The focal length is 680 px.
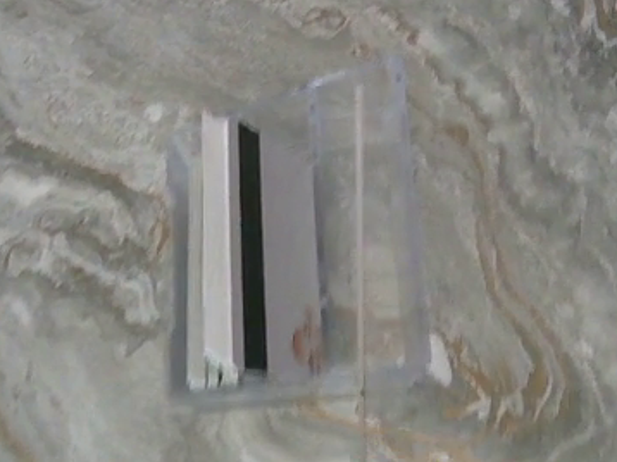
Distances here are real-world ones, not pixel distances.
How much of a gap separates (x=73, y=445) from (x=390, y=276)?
0.529 ft

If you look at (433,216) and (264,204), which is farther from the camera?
(433,216)

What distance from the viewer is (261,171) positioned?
0.242m

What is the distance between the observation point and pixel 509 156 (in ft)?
0.856

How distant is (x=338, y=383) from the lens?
26.3 centimetres

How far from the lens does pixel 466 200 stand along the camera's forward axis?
263 millimetres

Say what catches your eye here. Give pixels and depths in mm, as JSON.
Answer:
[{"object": "thin pale credit cards", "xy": [218, 261], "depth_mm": 215}]

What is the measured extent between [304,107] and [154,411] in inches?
5.81

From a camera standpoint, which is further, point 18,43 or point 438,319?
point 18,43

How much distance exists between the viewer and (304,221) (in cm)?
26.9

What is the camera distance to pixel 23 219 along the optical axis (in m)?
0.349

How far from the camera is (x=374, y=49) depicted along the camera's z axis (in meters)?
0.297

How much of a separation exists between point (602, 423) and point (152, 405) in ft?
0.597

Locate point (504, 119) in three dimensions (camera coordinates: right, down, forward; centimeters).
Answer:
(7.8, -4.4, 26.5)

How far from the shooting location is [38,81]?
37.1 cm

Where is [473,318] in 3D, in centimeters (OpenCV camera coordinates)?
(6.2, 3.3, 24.9)

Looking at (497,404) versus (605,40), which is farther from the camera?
(605,40)

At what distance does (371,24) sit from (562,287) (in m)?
0.143
